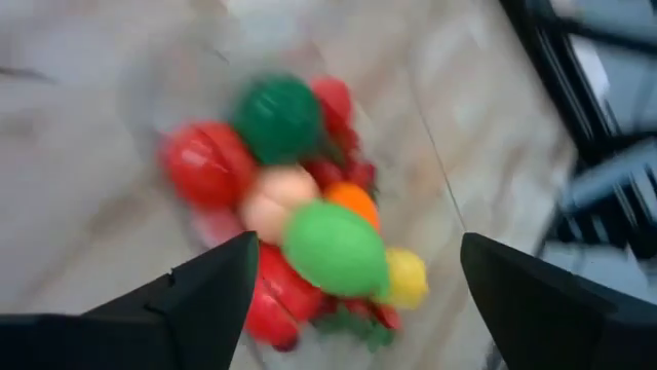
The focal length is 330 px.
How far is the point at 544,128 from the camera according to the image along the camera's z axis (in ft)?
1.545

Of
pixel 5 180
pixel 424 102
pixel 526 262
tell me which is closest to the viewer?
pixel 526 262

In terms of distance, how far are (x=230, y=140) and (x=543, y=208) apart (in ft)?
1.457

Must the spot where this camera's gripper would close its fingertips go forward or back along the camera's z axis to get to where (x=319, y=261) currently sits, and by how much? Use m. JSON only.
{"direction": "forward", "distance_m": 0.082}

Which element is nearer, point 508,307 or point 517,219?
point 508,307

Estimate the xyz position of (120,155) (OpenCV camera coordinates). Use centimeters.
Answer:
(-13.4, -2.1, 21.0)

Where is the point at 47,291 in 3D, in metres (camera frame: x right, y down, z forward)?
(-0.163, 0.059, 0.189)

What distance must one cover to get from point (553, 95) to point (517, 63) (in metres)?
0.089

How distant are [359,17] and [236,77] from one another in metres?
0.141

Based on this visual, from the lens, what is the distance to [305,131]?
0.211 m

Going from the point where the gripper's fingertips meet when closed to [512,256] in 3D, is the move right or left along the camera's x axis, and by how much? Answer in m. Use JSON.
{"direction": "right", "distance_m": 0.037}

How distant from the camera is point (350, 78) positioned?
12.03 inches

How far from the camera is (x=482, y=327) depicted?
0.378 metres

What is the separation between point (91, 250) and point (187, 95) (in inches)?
4.61

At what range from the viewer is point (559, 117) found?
1.625 ft

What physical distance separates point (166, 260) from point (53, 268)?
5.9cm

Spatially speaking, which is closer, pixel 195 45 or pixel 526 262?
pixel 526 262

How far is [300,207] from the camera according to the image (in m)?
0.213

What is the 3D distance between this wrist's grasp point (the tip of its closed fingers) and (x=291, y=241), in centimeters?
9.4

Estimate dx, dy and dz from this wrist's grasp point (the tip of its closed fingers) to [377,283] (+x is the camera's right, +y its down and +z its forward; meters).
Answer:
(0.019, 0.040, 0.098)

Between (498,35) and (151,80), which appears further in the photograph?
(498,35)

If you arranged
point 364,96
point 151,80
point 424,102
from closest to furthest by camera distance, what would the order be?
point 151,80 → point 364,96 → point 424,102

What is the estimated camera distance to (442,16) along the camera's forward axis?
37.5 cm

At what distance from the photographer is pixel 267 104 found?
199mm

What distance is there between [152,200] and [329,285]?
128 mm

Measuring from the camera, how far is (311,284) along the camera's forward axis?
214 millimetres

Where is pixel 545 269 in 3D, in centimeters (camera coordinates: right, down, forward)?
(5.1, 1.9, 7.8)
